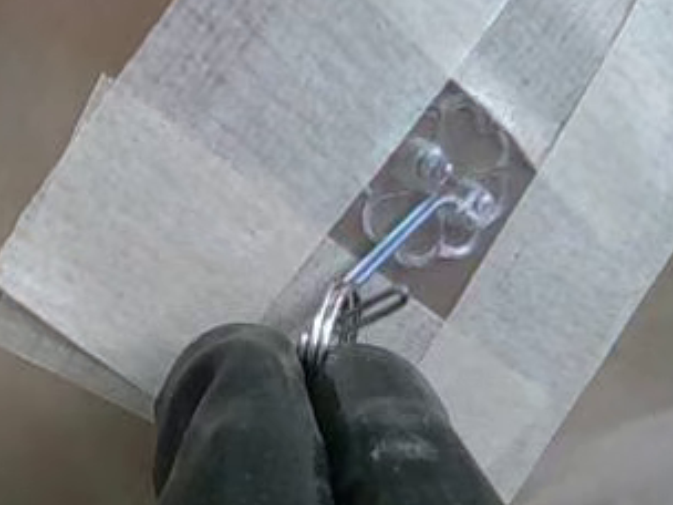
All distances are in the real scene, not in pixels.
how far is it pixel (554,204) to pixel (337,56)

4.4cm

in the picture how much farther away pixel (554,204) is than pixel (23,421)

2.9cm

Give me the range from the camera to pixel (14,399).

10.7cm

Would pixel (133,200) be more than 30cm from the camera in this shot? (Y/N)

N

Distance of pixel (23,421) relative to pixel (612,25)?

9.7cm

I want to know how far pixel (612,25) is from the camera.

13.1cm

